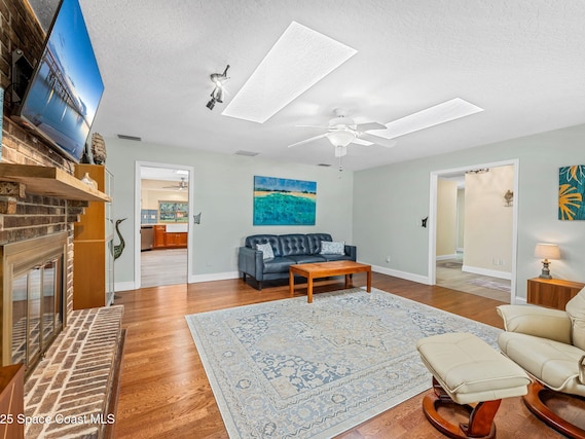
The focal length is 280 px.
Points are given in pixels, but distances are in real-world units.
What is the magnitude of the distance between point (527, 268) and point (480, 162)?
1696mm

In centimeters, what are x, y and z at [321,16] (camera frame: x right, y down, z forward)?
(17, -121, 166)

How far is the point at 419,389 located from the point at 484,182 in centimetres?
588

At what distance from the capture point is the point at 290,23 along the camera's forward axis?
68.2 inches

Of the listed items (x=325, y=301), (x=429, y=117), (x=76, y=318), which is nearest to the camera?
(x=76, y=318)

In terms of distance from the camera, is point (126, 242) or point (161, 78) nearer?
point (161, 78)

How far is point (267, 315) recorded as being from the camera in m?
3.44

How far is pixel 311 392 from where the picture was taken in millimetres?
1954

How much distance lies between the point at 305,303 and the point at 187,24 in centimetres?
332

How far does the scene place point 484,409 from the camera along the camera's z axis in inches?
59.3

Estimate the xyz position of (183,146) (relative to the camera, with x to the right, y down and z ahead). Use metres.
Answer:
(-1.88, -1.26, 4.90)

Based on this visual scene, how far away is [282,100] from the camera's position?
284cm

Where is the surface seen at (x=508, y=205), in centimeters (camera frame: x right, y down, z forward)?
(462, -31, 574)

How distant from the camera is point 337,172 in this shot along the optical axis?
21.9 ft

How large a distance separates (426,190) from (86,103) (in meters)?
5.05

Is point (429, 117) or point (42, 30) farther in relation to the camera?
point (429, 117)

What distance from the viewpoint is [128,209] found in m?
4.63

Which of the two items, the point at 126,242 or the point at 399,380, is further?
the point at 126,242

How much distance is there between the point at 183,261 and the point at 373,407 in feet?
21.0

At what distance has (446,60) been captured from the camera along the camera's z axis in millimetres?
2020

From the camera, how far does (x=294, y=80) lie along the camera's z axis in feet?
8.06

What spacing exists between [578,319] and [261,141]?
4.04 m

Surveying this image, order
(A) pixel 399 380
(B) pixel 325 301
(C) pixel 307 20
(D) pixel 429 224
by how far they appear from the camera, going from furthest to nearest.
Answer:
(D) pixel 429 224, (B) pixel 325 301, (A) pixel 399 380, (C) pixel 307 20
